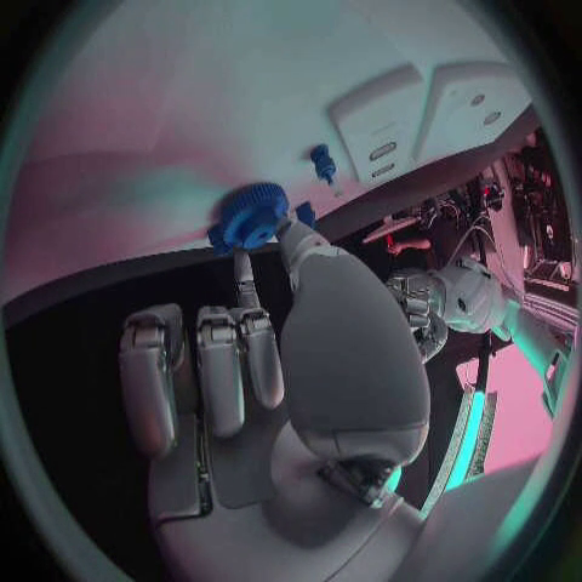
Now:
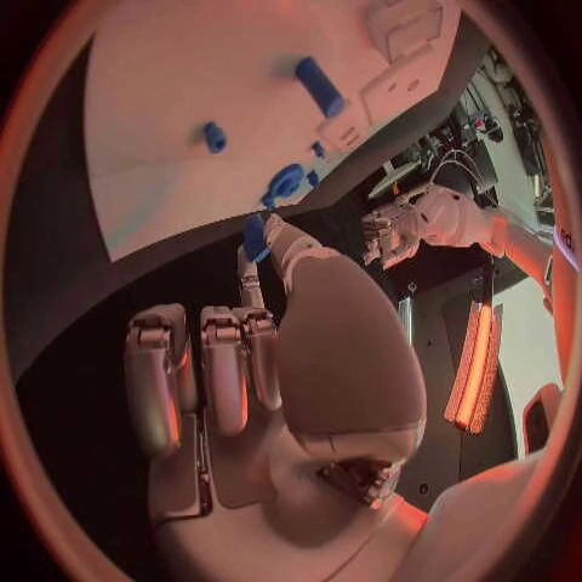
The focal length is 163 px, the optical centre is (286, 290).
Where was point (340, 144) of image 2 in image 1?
[363, 169]
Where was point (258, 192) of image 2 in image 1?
[201, 220]
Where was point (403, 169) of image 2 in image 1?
[400, 222]
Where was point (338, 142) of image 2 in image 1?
[364, 164]
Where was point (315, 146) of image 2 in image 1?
[322, 154]
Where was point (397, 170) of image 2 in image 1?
[394, 222]
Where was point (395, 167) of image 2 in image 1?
[394, 220]
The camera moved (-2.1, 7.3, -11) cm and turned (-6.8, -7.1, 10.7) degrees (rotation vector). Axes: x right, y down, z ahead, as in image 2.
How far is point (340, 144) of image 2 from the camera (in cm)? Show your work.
In image 1: (363, 169)
Lens distortion: too large to triangulate
Estimated depth ≈ 21.3 cm
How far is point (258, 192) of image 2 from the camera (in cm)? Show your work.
In image 1: (201, 220)
Lens distortion: too large to triangulate
Estimated depth ≈ 23.2 cm
